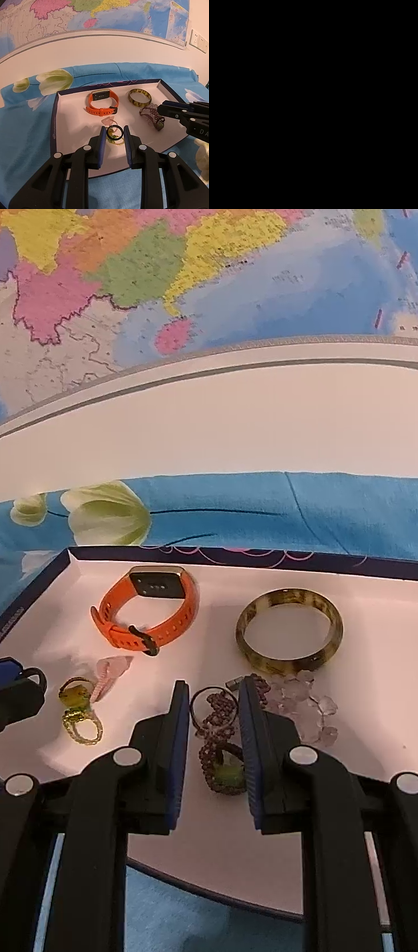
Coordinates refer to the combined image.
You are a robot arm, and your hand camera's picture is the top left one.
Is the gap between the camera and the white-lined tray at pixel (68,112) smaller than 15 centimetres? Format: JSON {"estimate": false}
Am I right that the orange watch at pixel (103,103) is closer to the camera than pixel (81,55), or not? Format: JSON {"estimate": true}
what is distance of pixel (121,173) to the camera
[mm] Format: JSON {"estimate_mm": 121}
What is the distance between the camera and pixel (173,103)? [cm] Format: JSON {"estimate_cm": 14.1}
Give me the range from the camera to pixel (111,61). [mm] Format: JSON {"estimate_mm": 299}
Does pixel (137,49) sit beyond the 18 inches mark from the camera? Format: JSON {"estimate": false}
